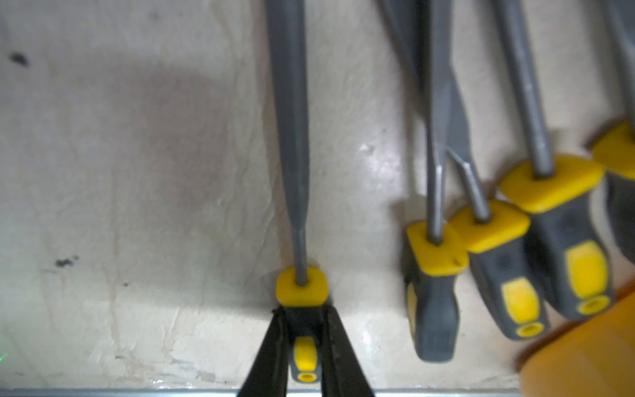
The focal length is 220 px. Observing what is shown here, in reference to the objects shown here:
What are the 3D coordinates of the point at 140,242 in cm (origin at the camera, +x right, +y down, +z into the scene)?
(-5.2, 1.4, 6.9)

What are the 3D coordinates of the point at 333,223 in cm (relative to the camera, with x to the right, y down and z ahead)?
(0.7, 0.8, 6.7)

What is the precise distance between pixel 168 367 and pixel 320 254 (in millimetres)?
107

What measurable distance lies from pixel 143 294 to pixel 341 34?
0.101 metres

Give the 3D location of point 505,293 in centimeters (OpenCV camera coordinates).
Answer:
(6.0, 2.9, 6.7)

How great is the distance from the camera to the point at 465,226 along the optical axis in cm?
6.2

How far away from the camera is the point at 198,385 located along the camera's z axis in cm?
12.6

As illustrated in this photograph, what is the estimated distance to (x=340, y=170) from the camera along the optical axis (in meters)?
0.058

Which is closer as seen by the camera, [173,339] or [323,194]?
[323,194]

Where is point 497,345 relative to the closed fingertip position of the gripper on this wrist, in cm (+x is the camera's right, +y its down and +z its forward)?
(9.8, 2.4, 2.0)

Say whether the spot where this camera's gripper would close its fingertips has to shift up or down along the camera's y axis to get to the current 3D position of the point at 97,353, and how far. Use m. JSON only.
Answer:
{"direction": "down", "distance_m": 0.019}

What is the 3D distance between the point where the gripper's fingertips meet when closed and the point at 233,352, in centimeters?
4.4

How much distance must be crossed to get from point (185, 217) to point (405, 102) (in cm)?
6.4

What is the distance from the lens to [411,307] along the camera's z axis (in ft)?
0.259

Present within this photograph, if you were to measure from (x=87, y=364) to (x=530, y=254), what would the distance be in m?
0.189

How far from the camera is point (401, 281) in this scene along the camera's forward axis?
83 mm

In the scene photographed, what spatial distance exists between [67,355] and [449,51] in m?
0.180

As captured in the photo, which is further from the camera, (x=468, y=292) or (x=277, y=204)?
(x=468, y=292)

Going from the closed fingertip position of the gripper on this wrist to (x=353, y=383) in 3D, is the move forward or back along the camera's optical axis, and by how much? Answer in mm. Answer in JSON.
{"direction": "back", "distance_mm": 35}

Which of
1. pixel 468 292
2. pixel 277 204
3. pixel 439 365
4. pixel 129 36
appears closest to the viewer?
pixel 129 36

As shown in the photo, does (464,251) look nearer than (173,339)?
Yes

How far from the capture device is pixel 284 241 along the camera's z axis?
0.231 ft

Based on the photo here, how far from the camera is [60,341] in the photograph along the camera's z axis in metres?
0.097

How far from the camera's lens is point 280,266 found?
0.077 metres

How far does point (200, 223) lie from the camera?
6.5cm

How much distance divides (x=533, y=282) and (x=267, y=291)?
85mm

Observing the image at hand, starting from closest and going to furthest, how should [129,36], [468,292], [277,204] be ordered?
[129,36] → [277,204] → [468,292]
